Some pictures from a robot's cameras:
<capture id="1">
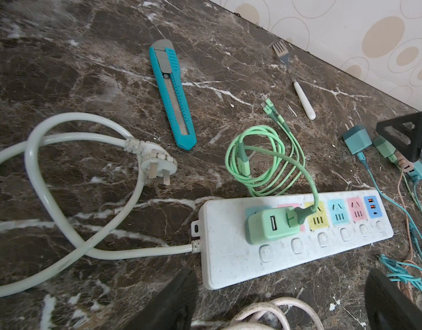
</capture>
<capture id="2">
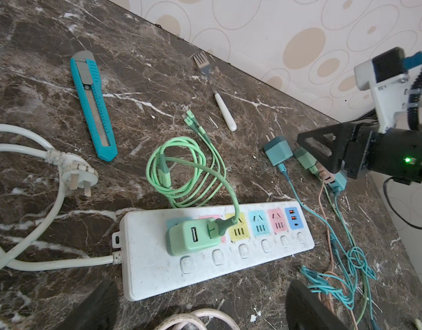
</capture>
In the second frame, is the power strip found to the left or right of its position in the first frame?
left
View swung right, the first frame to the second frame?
yes
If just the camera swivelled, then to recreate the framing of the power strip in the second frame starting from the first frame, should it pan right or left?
right
